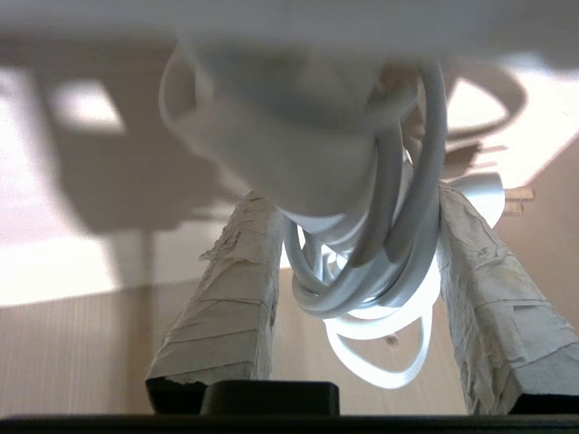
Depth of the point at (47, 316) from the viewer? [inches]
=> 8.5
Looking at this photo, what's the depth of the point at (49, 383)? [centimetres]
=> 20.1
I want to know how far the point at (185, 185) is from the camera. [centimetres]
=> 15.4
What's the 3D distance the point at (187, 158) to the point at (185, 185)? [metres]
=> 0.016
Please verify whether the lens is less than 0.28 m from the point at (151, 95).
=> Yep
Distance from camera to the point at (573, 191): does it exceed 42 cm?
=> Nope
